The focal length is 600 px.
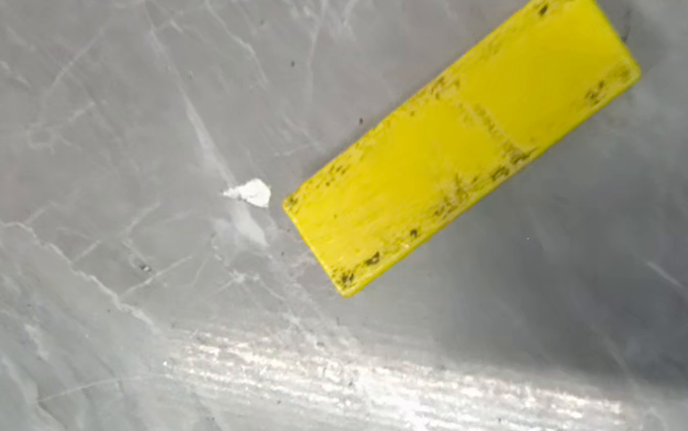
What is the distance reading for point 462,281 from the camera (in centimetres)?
16.1

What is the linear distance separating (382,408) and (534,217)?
0.07 m

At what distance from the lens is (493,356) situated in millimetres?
160

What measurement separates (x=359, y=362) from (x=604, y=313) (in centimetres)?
6.9

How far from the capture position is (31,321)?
8.07 inches

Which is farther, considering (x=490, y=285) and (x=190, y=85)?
(x=190, y=85)

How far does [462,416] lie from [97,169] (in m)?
0.12

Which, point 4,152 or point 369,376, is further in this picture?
point 4,152

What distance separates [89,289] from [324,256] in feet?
0.26

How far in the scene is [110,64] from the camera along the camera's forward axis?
0.19 meters

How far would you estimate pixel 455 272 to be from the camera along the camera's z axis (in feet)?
0.53

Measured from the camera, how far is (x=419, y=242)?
0.15m

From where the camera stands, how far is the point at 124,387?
0.648 ft

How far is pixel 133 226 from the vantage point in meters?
0.19

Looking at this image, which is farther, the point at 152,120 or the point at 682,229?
the point at 152,120

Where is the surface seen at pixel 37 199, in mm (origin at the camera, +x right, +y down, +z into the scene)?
(-87, -5, 199)

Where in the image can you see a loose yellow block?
(462, 133)

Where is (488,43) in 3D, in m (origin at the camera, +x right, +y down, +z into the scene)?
(0.035, -0.038, 0.138)
